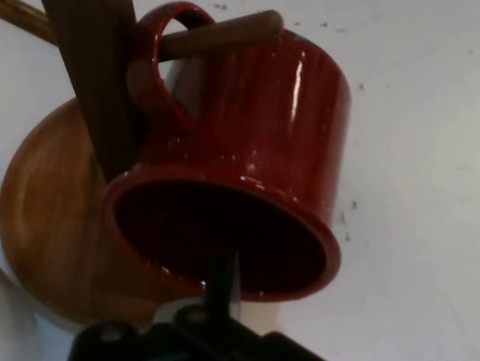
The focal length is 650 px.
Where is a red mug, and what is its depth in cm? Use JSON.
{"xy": [238, 162], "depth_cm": 23.7}
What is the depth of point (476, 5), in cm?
45.0
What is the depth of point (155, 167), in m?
0.239
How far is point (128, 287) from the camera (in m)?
0.335
